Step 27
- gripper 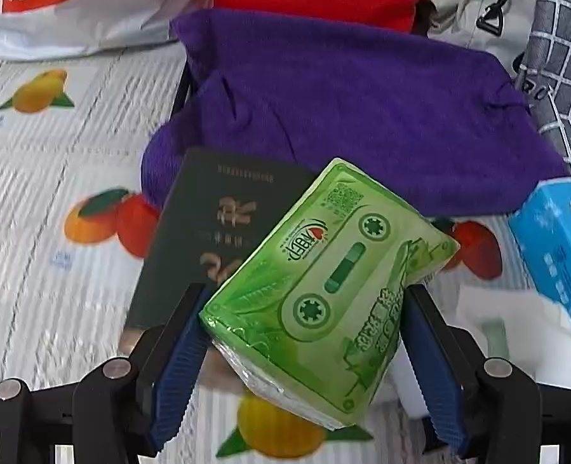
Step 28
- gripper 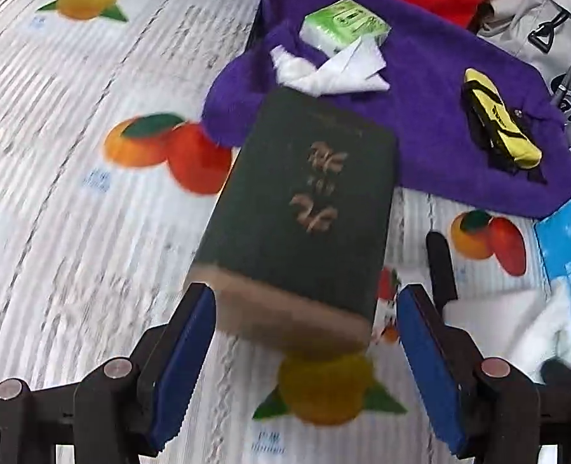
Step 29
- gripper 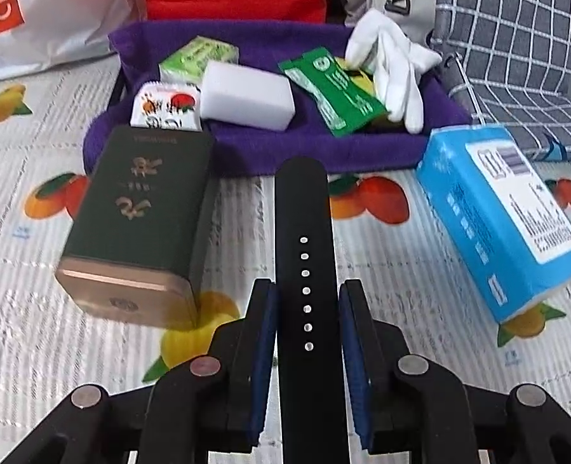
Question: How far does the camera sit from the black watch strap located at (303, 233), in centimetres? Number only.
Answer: 14

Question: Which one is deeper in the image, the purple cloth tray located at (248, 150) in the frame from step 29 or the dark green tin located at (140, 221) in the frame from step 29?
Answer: purple cloth tray

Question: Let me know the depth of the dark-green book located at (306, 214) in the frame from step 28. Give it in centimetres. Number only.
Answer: 17

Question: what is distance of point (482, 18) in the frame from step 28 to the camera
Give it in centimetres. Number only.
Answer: 40

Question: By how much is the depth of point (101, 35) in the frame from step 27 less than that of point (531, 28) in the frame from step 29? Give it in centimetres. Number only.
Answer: 9

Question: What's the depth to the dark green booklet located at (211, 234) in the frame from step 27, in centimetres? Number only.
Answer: 19

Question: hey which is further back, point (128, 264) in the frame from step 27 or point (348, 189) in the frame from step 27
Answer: point (128, 264) in the frame from step 27

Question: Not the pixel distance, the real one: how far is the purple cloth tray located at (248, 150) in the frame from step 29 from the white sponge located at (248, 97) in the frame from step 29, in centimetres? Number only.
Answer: 5

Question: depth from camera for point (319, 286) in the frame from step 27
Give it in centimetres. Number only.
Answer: 11

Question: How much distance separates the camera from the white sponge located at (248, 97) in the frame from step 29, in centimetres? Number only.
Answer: 32

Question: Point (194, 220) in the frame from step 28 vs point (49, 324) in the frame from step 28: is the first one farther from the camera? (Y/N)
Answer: Y

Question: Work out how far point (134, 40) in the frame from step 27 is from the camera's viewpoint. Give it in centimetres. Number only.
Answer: 33

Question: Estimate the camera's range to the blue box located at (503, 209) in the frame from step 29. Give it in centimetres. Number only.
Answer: 25

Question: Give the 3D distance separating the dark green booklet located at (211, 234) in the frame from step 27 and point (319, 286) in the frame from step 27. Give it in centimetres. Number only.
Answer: 9

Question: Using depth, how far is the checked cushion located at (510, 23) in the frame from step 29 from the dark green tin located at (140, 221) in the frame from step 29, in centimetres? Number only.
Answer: 49

